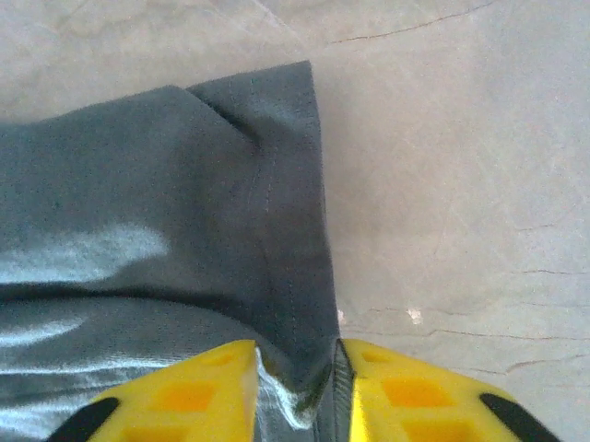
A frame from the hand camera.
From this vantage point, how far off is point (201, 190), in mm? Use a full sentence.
The camera is separated from point (201, 190) by 110 mm.
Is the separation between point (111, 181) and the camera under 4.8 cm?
No.
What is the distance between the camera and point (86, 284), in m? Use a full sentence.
The estimated depth of point (86, 284) from the camera is 0.116 m.
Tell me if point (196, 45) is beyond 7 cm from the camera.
Yes.
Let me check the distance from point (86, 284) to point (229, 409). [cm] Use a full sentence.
distance from point (86, 284) to point (229, 409) is roughly 8.0 cm
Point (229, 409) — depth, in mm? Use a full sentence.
The camera sees point (229, 409) at a depth of 60 mm.
